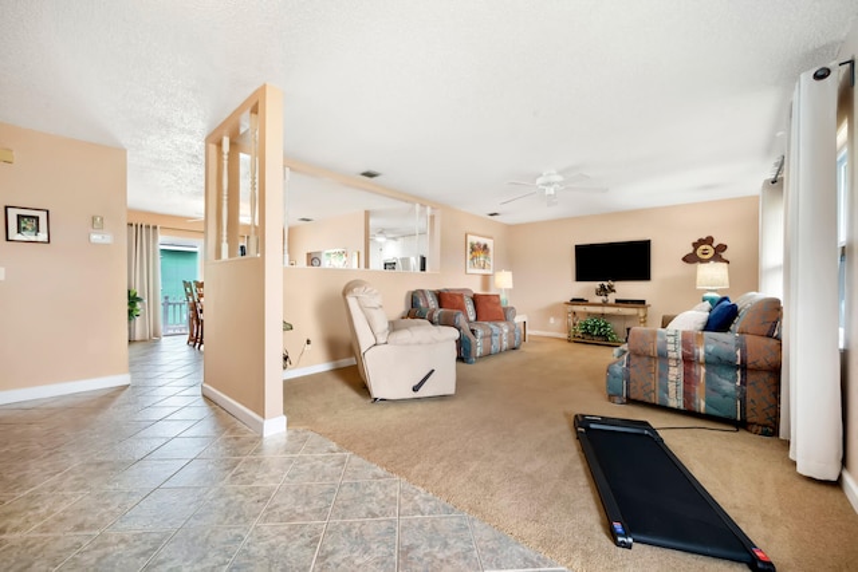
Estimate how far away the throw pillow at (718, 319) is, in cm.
268.8
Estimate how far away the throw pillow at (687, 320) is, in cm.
278.0
